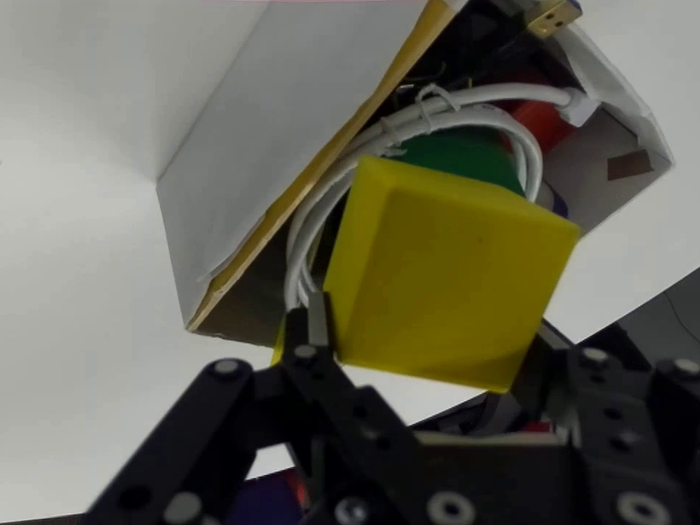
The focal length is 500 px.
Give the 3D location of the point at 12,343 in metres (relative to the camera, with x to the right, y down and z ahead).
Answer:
(-0.226, 0.055, 0.318)

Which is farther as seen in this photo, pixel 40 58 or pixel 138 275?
pixel 138 275

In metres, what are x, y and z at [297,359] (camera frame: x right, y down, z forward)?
(-0.013, 0.023, 0.120)

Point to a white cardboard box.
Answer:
(282, 131)

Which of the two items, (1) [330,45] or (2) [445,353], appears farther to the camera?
(1) [330,45]

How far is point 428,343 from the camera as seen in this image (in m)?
0.141

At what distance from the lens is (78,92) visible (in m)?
0.215

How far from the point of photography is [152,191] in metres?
0.270

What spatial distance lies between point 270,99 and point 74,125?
0.333 feet

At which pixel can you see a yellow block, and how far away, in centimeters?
(458, 273), 13.5 centimeters

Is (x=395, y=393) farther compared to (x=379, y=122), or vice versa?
(x=395, y=393)

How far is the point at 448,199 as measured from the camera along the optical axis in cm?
12.8

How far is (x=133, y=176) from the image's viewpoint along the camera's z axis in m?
0.258

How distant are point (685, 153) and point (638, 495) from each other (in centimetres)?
46.5

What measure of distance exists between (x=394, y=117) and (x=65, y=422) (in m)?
0.399

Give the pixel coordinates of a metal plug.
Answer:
(553, 17)

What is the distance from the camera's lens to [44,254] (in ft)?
0.899

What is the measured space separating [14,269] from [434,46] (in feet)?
0.837

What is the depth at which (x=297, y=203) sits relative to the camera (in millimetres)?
175

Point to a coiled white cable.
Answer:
[494,94]

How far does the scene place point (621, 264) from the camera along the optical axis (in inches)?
23.01
